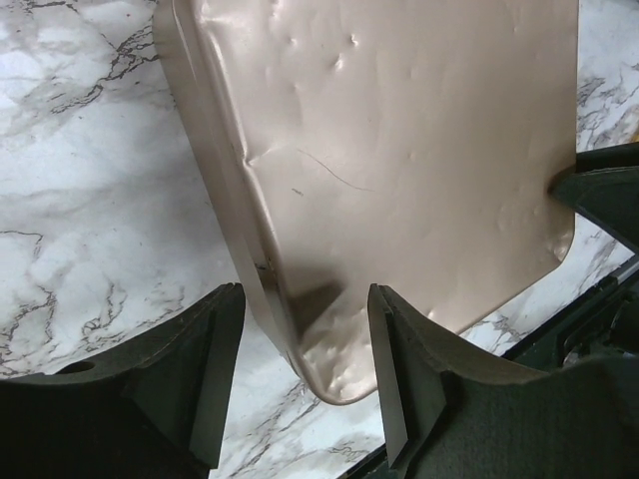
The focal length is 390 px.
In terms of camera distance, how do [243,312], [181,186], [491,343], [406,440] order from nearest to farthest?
[406,440]
[243,312]
[181,186]
[491,343]

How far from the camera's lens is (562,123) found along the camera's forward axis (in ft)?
0.661

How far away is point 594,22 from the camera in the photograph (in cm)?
29.4

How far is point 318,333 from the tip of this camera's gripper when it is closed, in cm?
1.9

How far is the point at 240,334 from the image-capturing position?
14.5 cm

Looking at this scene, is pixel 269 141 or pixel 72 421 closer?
pixel 72 421

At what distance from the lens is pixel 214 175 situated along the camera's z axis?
0.573ft

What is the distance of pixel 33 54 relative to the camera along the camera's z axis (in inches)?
5.74

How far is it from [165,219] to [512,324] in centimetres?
31.3

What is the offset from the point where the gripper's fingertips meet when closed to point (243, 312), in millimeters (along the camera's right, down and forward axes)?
(-24, 8, 4)

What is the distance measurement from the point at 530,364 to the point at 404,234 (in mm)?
314

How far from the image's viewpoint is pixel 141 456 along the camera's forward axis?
0.069m

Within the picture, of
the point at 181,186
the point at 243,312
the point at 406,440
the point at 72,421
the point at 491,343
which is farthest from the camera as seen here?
the point at 491,343

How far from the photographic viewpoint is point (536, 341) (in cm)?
38.8

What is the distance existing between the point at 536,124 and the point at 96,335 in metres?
0.238

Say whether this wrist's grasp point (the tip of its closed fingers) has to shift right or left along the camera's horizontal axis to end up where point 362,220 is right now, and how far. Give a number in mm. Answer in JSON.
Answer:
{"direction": "right", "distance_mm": 23}

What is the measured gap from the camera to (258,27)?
0.121 m

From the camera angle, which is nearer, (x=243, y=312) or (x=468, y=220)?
(x=243, y=312)

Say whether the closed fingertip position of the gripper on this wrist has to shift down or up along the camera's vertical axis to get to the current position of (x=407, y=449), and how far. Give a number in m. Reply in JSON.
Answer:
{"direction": "down", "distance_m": 0.027}

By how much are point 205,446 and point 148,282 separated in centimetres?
10.7

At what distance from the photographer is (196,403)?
9.6 centimetres

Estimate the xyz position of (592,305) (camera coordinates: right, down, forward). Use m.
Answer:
(0.290, 0.066, 0.416)

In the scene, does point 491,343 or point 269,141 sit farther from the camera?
point 491,343

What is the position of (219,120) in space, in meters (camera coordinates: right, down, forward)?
(-0.033, -0.040, 0.126)

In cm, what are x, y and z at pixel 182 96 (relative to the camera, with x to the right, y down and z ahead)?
(-5.8, -6.2, 16.2)

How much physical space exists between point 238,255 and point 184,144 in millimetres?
58

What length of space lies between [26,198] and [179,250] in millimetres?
65
